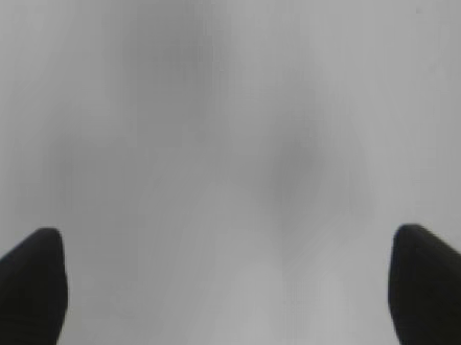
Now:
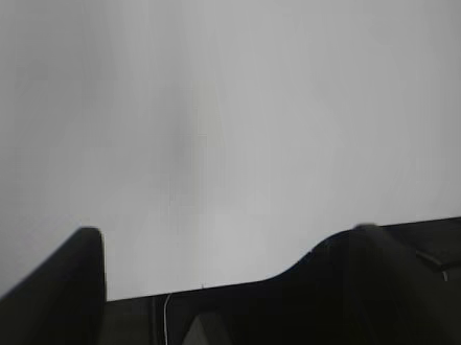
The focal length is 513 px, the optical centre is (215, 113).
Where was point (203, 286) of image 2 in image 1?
out of view
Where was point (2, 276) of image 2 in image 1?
out of view
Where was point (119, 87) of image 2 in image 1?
out of view
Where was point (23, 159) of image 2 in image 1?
out of view
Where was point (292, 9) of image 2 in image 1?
out of view
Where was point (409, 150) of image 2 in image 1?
out of view
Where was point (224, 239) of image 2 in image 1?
out of view
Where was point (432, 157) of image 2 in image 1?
out of view
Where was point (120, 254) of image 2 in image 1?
out of view
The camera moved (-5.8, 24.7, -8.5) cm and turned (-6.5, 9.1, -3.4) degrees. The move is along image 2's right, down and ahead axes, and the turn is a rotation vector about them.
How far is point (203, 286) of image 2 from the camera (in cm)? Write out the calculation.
In image 1: out of view, so can't triangulate
Depth by eye ≈ 31.7 cm
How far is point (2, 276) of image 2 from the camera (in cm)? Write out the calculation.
In image 1: out of view, so can't triangulate
Depth by eye ≈ 30.6 cm
